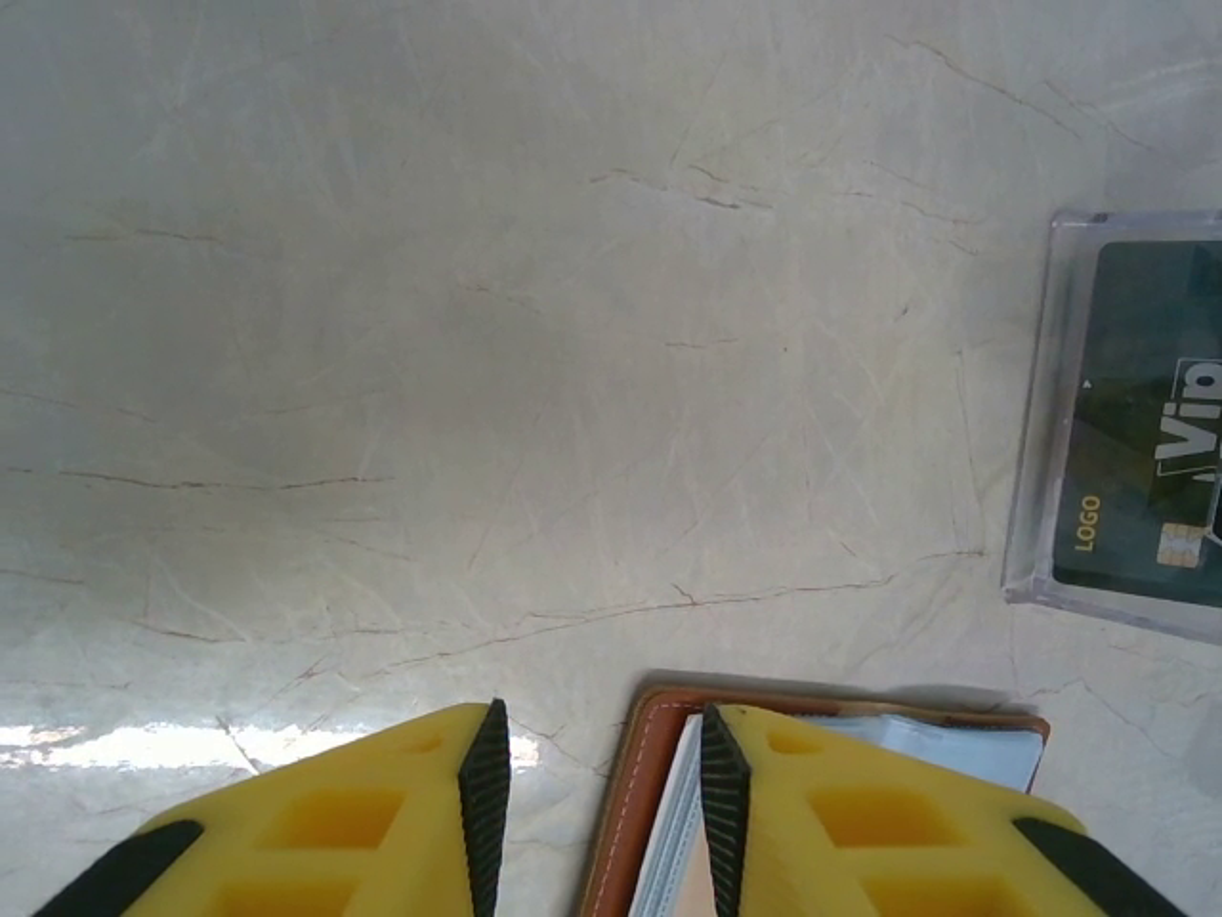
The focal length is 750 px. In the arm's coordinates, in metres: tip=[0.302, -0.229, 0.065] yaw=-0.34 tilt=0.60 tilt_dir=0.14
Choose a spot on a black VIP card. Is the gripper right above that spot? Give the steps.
Black VIP card: pixel (1138, 526)
Spot straight below the gripper: (465, 617)
Error right in the picture ≈ 0.164 m
Error up in the picture ≈ 0.000 m
Picture right, in the arm's axes = (cos(yaw), sin(yaw)) = (cos(-0.34), sin(-0.34)) = (0.943, -0.333)
Picture up, in the arm's axes = (-sin(yaw), cos(yaw)) = (0.333, 0.943)
Move = error right × picture right + error up × picture up = 0.164 × (0.943, -0.333) + 0.000 × (0.333, 0.943) = (0.155, -0.055) m
Target = tip + move = (0.302, -0.229) + (0.155, -0.055) = (0.457, -0.284) m
Length of the move = √(0.155² + (-0.055)²) = 0.164 m
Lined up (within 0.02 m)? 0.164 ≥ 0.02, so no
